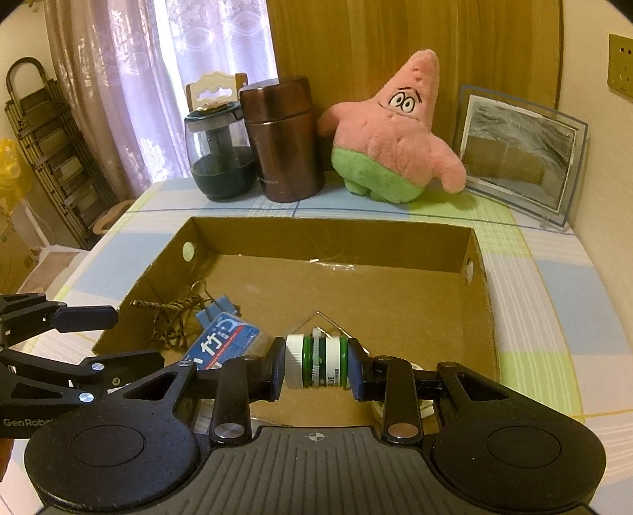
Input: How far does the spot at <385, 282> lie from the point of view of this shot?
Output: Roughly 0.318 meters.
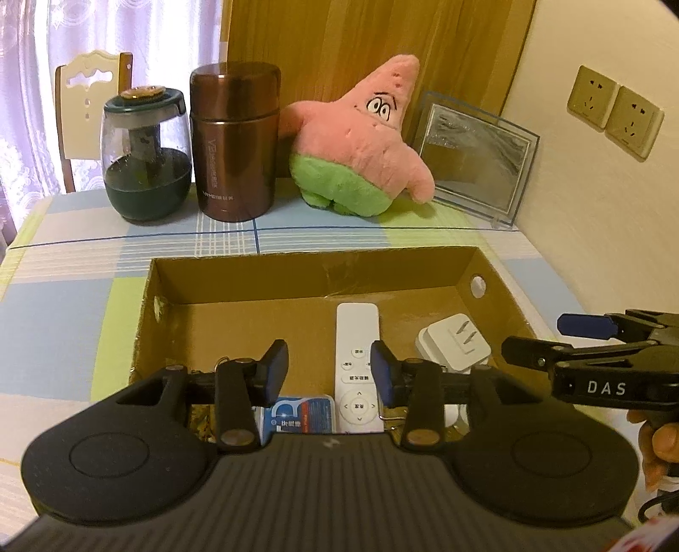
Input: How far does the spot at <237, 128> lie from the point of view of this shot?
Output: Roughly 0.321 meters.
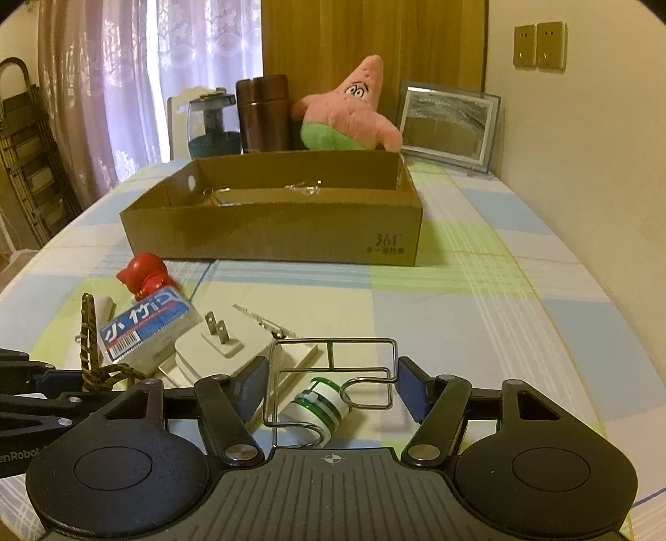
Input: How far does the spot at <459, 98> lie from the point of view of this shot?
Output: Roughly 0.512 meters.
